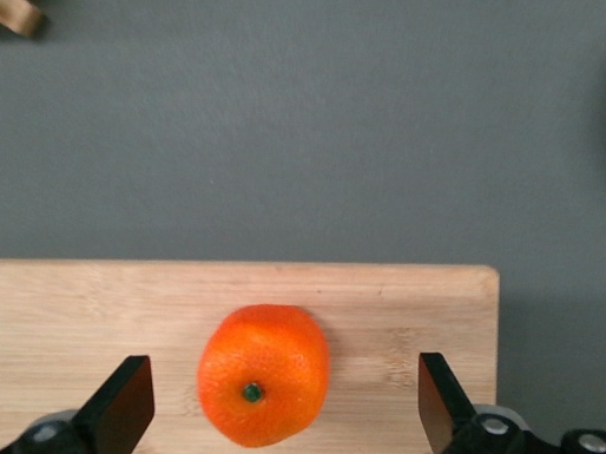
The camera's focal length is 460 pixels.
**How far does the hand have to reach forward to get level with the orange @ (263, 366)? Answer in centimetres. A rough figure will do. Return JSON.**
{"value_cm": 5}

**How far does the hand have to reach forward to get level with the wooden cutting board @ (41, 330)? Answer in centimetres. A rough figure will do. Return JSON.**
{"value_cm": 11}

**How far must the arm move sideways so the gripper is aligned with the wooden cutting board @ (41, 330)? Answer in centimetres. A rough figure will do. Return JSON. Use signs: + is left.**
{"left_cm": 16}

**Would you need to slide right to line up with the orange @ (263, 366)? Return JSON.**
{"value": false}

